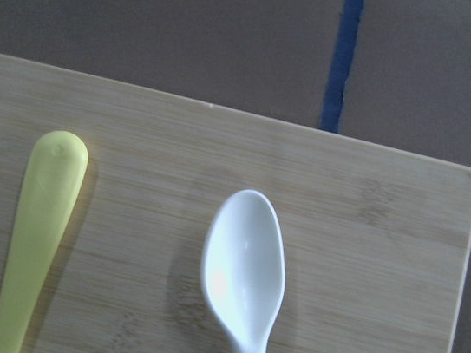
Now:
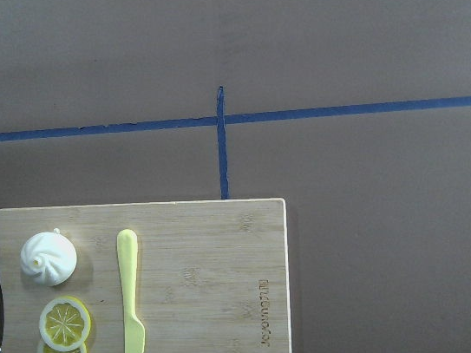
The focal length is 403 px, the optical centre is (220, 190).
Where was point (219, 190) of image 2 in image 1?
[319, 117]
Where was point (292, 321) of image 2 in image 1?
out of view
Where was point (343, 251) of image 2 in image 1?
out of view
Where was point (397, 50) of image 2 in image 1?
out of view
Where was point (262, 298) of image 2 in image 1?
out of view
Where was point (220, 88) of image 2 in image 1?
out of view
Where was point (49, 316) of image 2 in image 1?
out of view
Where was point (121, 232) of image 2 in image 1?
[48, 136]
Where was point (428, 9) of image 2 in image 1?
out of view
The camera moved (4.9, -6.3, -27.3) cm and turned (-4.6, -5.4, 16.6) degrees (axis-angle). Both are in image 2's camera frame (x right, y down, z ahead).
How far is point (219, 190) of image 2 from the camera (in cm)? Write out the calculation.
In image 1: (319, 117)
Lens distortion: small
With the camera's turn undone = (319, 117) rotated by (4.6, 5.4, -16.6) degrees = (331, 49)
Shift in y = 49 − 190 = -141 px
Pixels from centre = 49 − 190 = -141 px
Depth = (focal length × move down − pixels from centre × move ahead) ÷ shift = (403 × (-6.3) − (-141) × (-27.3)) ÷ (-141) = (-2538.9 − 3849.3) ÷ (-141) = -6388.2 ÷ (-141) = 45.3 cm
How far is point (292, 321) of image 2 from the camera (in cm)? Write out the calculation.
In image 1: out of view, so can't triangulate
Depth ≈ 43.9 cm
